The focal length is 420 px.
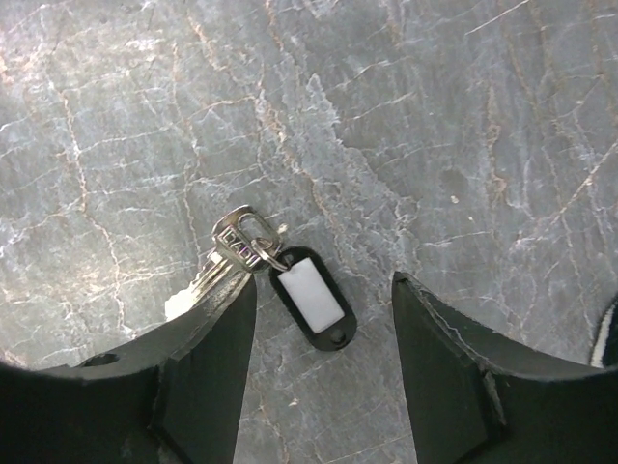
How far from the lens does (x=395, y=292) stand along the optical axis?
14.5 cm

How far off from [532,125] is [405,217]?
0.231 ft

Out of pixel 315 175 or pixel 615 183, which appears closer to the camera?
pixel 315 175

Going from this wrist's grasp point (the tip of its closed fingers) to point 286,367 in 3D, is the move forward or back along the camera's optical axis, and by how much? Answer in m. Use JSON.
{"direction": "forward", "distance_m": 0.022}

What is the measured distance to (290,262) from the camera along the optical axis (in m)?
0.164

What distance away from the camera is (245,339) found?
5.14 inches

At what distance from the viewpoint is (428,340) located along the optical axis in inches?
3.81

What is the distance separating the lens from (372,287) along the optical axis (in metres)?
0.173

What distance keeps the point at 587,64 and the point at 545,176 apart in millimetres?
53

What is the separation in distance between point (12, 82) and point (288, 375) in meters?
0.144

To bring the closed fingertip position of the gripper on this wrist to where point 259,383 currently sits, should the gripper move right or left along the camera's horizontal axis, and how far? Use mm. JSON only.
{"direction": "left", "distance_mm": 25}

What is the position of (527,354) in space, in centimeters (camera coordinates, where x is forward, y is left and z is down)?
(7.5, -4.1, 2.3)

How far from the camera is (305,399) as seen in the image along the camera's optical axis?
0.175 meters

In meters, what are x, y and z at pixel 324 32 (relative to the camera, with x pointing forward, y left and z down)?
(0.157, -0.006, -0.075)

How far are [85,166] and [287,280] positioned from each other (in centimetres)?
8.3

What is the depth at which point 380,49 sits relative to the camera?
16.2cm

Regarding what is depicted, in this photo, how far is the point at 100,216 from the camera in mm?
152

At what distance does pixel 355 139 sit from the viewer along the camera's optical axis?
0.540 feet

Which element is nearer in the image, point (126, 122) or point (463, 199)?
point (126, 122)

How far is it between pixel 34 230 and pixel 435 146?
0.503 feet

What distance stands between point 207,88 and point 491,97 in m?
0.115

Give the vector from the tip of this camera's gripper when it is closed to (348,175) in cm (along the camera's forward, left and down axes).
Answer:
(1.6, -1.0, -4.0)

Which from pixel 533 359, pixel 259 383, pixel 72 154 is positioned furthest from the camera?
pixel 259 383

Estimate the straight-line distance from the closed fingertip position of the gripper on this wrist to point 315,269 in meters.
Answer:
0.015

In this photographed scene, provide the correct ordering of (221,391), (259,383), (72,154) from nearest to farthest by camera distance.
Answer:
(221,391) → (72,154) → (259,383)

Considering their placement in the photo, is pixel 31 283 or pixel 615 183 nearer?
pixel 31 283

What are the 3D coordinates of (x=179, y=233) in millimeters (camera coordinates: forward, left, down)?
(157, 48, 1)
